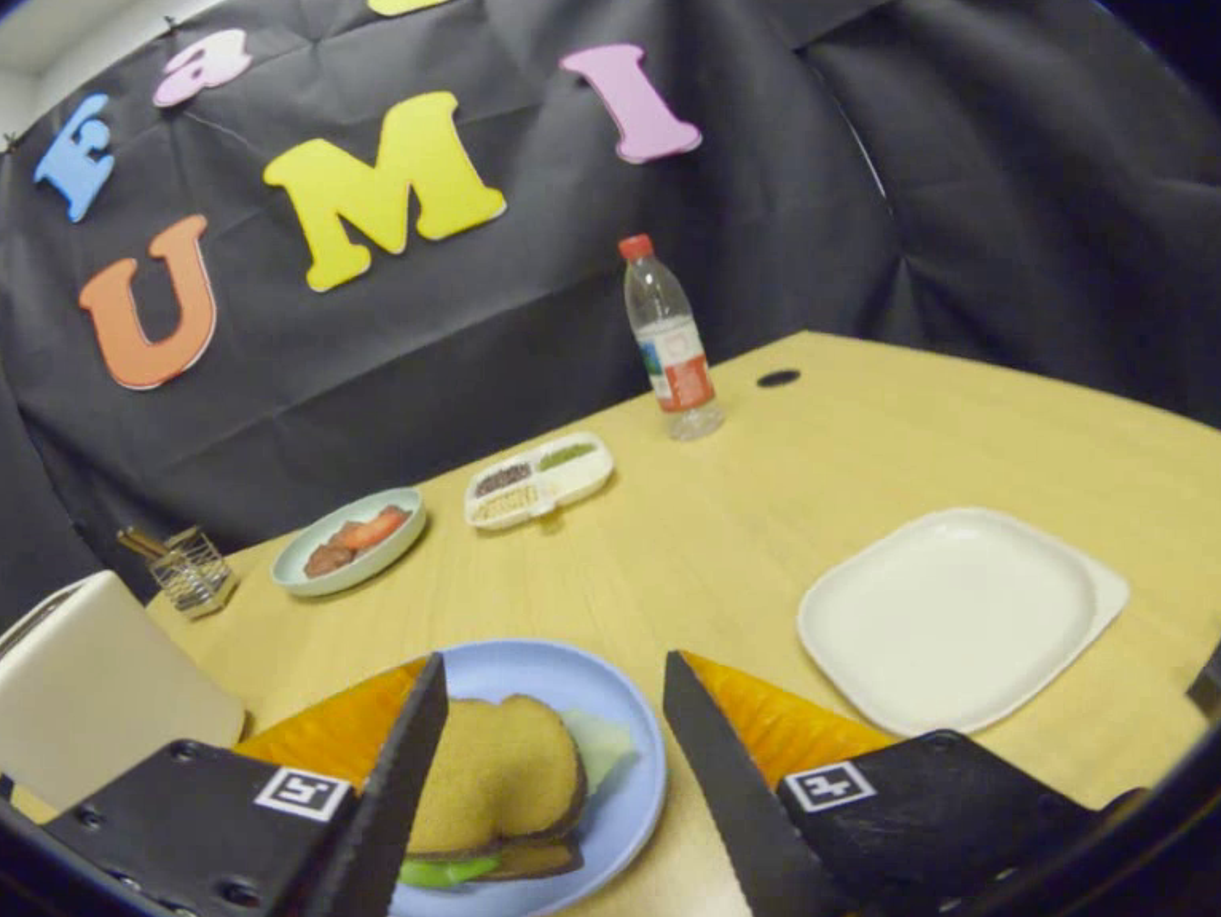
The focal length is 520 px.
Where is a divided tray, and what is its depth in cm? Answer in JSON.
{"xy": [537, 480], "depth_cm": 53.4}
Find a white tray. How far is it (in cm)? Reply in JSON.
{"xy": [944, 616], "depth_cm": 17.5}
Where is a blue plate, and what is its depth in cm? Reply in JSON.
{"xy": [633, 807], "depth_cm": 13.8}
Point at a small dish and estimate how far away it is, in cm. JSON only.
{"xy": [349, 539], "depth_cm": 53.3}
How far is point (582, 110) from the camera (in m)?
0.725
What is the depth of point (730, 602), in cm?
26.6
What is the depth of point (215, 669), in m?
0.362
